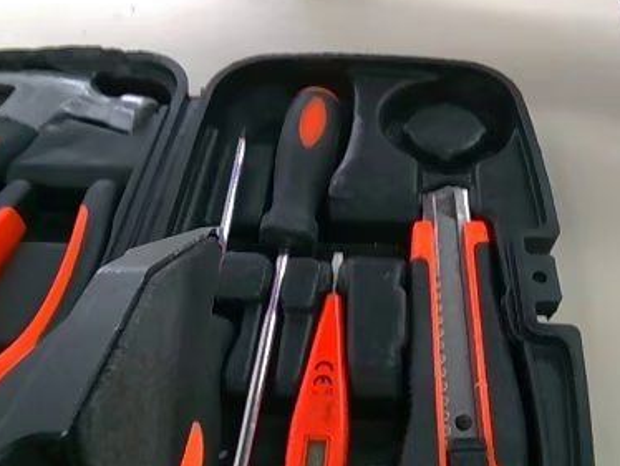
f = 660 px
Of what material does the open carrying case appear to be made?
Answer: Black moulded plastic
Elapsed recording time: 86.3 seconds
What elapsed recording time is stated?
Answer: The stated elapsed recording time is 86.3 seconds.
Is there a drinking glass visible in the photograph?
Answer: No, there is no drinking glass visible in the photograph.
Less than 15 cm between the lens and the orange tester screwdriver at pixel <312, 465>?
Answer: no
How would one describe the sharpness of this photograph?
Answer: Somewhat soft and slightly blurry
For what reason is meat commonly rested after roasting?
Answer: Meat is rested so that it retains more of its juices when it is carved.
